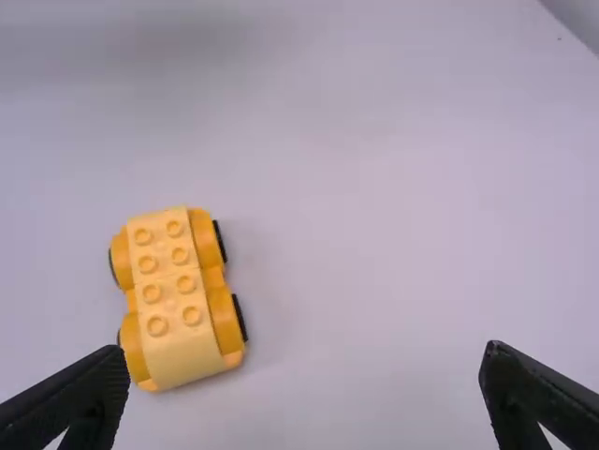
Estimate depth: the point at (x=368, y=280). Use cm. approximately 22.6 cm
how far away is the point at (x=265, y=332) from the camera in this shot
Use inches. approximately 8.2 in
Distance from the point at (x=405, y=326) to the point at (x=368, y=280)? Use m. approximately 0.034 m
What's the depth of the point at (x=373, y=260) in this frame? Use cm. approximately 23.3 cm
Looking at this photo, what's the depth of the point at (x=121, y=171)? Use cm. approximately 25.4 cm
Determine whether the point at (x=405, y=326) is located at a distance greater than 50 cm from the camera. no
